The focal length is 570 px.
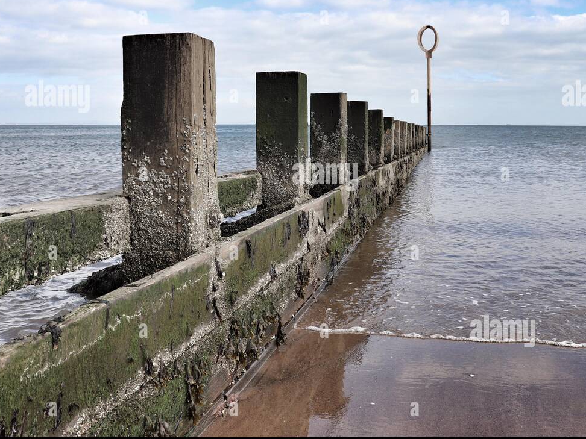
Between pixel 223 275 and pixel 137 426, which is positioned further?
pixel 223 275

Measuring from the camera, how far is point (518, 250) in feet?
21.8

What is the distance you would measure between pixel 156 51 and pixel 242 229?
2.08 m

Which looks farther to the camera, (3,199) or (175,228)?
(3,199)

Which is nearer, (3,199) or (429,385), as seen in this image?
(429,385)

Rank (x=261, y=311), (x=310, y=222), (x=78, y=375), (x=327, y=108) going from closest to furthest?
(x=78, y=375) < (x=261, y=311) < (x=310, y=222) < (x=327, y=108)

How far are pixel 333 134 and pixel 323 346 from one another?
3.45 m

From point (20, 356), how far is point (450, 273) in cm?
461

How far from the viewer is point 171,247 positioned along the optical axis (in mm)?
3099

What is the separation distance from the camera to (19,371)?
173cm

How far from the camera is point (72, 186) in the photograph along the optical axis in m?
15.9

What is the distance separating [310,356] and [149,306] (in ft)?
5.25

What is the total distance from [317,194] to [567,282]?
283 centimetres

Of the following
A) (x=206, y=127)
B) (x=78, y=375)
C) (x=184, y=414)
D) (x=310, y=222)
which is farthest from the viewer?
(x=310, y=222)

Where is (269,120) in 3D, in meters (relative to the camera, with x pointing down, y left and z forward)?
(-0.87, 0.21, 4.95)

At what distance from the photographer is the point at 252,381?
3.32 m

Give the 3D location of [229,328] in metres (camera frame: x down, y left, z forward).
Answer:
(0.61, 0.35, 3.21)

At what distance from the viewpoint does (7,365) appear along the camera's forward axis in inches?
66.6

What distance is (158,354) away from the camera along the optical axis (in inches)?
96.8

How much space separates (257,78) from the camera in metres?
4.89

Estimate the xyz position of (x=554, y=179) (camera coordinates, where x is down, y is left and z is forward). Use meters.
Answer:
(-1.19, -7.83, 16.51)

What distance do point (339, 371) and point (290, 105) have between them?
2.39m

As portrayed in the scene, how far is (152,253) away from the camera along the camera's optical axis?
3.15 metres
